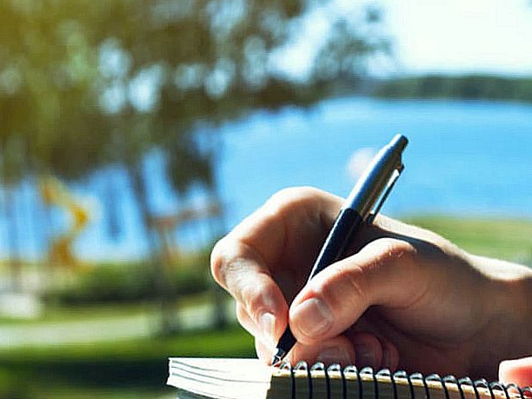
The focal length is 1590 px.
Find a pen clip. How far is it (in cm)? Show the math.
Position in the image: (385, 193)
Edge pixels: (368, 222), (402, 163)
Span in the image = √((402 − 368)² + (222 − 163)²) = 68 px
Actual span ≈ 3.6 cm
Depth = focal length × actual span ÷ span in the image = 1590 × 3.6 ÷ 68 = 84.2 cm
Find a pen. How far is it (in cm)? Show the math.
Position in the image: (353, 216)
Edge pixels: (270, 362), (400, 136)
Span in the image = √((400 − 270)² + (362 − 136)²) = 261 px
Actual span ≈ 13.8 cm
Depth = focal length × actual span ÷ span in the image = 1590 × 13.8 ÷ 261 = 84.1 cm
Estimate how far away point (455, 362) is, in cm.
85.8
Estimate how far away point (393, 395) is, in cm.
75.7
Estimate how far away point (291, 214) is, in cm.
85.6
